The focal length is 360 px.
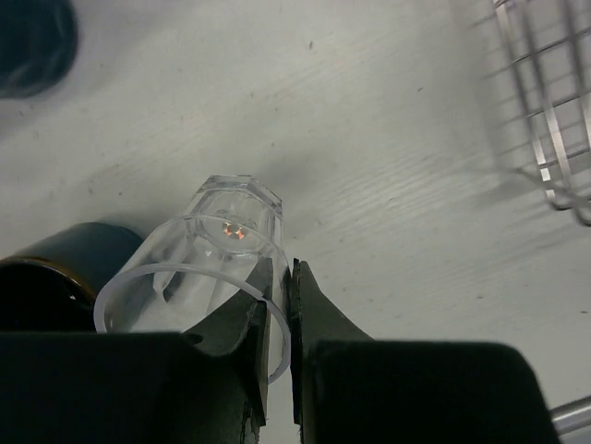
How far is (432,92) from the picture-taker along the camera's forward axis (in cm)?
21.2

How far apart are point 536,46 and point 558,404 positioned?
259 millimetres

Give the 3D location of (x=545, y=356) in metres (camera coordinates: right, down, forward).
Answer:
(0.180, 0.097, 0.262)

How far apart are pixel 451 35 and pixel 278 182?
0.431ft

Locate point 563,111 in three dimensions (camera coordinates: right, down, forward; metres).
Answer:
(0.159, -0.069, 0.216)

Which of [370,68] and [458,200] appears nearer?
[370,68]

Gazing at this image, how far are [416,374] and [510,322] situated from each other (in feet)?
0.856

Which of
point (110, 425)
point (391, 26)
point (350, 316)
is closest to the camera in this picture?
point (110, 425)

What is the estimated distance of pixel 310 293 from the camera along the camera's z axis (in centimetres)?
10.8

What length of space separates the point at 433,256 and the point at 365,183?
69 mm

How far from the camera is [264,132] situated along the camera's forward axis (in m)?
0.218

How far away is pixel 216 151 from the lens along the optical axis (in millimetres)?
221

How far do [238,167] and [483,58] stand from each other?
0.158m

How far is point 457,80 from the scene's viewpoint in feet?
0.690

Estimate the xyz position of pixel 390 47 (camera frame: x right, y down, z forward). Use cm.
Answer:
(5.1, -10.2, 20.6)

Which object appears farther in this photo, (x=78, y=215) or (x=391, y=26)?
(x=78, y=215)

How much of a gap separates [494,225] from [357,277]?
9.6cm

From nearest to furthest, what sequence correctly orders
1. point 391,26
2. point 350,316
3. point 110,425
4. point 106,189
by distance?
point 110,425
point 391,26
point 106,189
point 350,316

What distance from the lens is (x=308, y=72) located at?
0.687ft

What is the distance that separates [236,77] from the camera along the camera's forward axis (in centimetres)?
21.0

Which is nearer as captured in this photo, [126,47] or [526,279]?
[126,47]

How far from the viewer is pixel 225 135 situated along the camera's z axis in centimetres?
21.9

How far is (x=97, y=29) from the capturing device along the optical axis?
0.203m
